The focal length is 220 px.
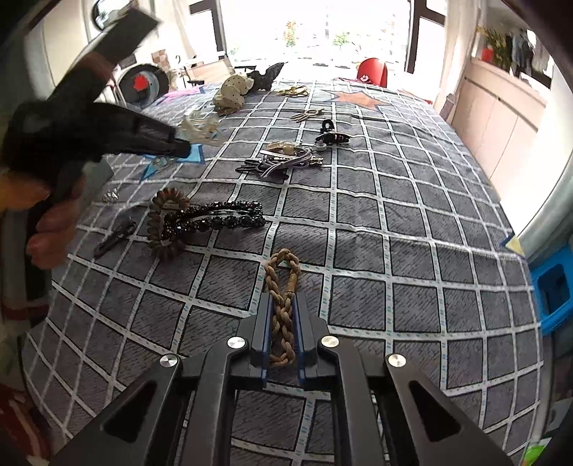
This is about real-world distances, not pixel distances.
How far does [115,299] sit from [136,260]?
3.8 cm

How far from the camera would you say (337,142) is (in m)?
0.233

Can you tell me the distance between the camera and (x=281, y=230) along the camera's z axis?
16.3 centimetres

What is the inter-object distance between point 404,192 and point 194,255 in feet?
0.634

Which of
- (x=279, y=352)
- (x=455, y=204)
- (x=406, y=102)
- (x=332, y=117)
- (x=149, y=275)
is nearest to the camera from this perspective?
(x=279, y=352)

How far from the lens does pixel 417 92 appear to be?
3.849 feet

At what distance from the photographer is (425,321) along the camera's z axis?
0.379ft

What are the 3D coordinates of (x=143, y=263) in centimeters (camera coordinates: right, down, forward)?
(-11.1, 1.5, 15.4)

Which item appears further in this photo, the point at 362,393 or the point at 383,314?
the point at 383,314

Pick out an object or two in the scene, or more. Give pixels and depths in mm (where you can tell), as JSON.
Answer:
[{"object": "clear clip", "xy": [201, 129]}, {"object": "brown coil tie", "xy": [154, 222]}, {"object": "tan braided bracelet", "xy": [283, 280]}, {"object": "small black clip", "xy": [116, 235], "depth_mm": 172}, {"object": "black beaded clip", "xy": [215, 219], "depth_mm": 156}]

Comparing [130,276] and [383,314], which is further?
[130,276]

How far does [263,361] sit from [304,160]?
0.186 m

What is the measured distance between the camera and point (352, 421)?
1.56 inches

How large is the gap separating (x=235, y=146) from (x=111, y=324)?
22.6cm

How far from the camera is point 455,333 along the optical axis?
106mm

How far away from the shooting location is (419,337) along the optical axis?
0.361 ft

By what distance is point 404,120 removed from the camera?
0.939 feet

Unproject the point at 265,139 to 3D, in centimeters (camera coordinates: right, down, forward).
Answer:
(-1.8, -12.9, 24.7)
